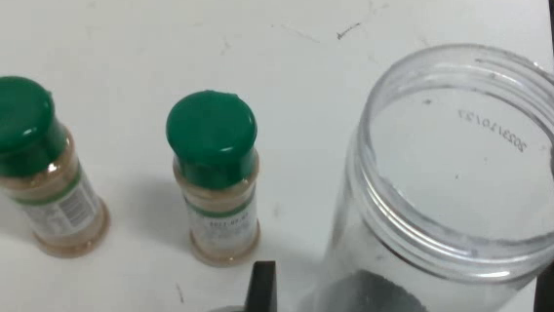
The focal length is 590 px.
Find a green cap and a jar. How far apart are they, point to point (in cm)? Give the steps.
Green cap: pixel (211, 124), depth ≈ 23.5 cm
Jar: pixel (44, 179), depth ≈ 25.3 cm
Difference in the image plane ≈ 7.6 cm
Depth difference = 25.3 - 23.5 = 1.8 cm
Total distance = √(difference in the image plane² + depth difference²) = √(7.6² + 1.8²) = 7.8 cm
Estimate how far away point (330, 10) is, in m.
0.41
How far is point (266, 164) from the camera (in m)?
0.35
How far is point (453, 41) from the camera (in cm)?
40.8
